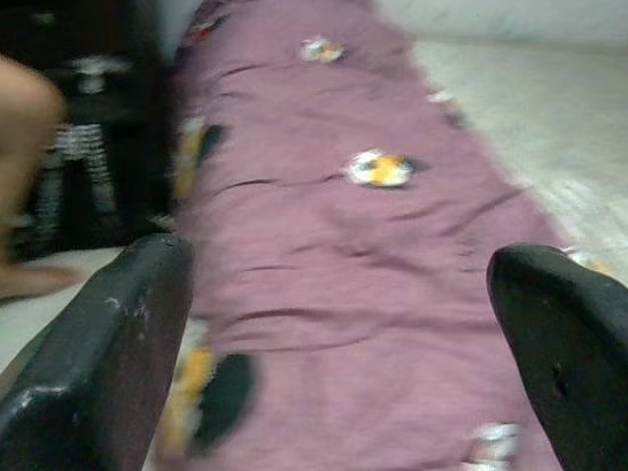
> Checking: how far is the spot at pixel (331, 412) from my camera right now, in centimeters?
41.2 centimeters
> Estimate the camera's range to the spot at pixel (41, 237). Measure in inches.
39.2 inches
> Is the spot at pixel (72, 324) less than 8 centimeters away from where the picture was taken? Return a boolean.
True
